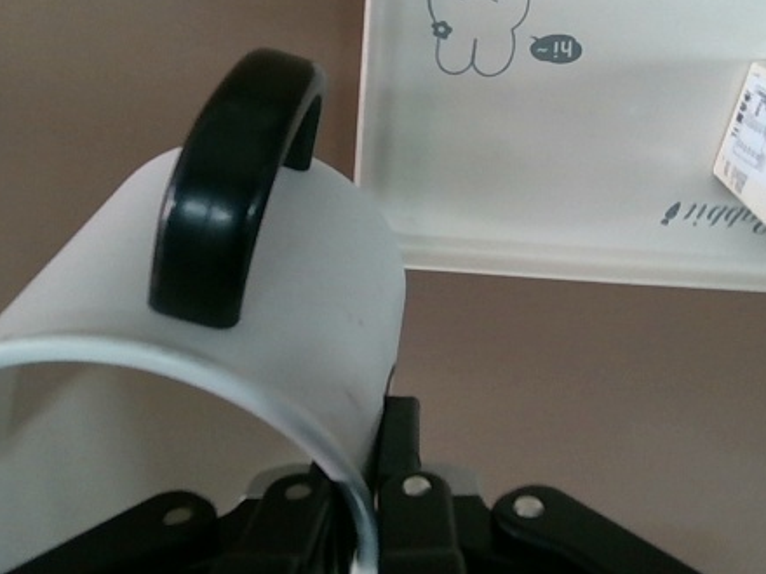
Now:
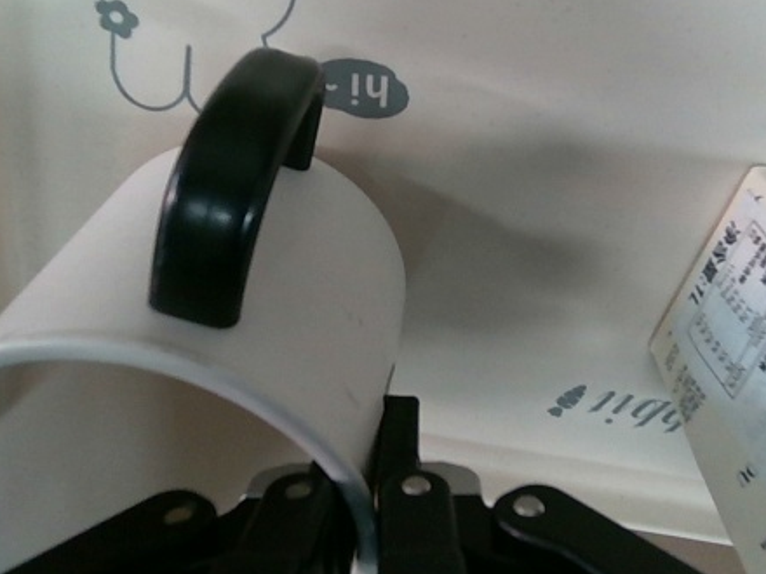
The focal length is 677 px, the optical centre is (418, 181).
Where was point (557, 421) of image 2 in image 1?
[667, 228]
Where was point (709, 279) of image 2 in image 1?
[739, 121]
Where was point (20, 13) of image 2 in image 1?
[394, 33]
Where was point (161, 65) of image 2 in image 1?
[461, 50]
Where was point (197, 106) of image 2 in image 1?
[477, 70]
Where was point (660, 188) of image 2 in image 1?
[708, 80]
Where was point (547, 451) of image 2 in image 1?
[662, 249]
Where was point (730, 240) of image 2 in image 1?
[747, 99]
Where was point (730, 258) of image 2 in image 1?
[749, 107]
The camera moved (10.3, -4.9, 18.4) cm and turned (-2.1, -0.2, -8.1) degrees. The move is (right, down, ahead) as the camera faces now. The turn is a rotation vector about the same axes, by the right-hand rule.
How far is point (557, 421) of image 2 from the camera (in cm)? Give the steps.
In image 1: (667, 228)
Lens distortion: small
With the camera's turn undone = (667, 228) rotated by (2.1, 0.2, 8.1) degrees = (662, 238)
Disparity in y = 238 − 421 = -183 px
Pixels from centre = 238 − 181 = 57 px
Depth = (focal length × move down − pixels from centre × move ahead) ÷ disparity = (677 × (-4.9) − 57 × 18.4) ÷ (-183) = (-3317.3 − 1048.8) ÷ (-183) = -4366.1 ÷ (-183) = 23.9 cm
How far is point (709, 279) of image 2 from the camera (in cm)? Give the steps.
In image 1: (739, 121)
Lens distortion: small
With the camera's turn undone = (739, 121) rotated by (2.1, 0.2, 8.1) degrees = (750, 142)
Disparity in y = 142 − 279 = -137 px
Pixels from centre = 142 − 181 = -39 px
Depth = (focal length × move down − pixels from centre × move ahead) ÷ disparity = (677 × (-4.9) − (-39) × 18.4) ÷ (-137) = (-3317.3 − (-717.6)) ÷ (-137) = -2599.7 ÷ (-137) = 19.0 cm
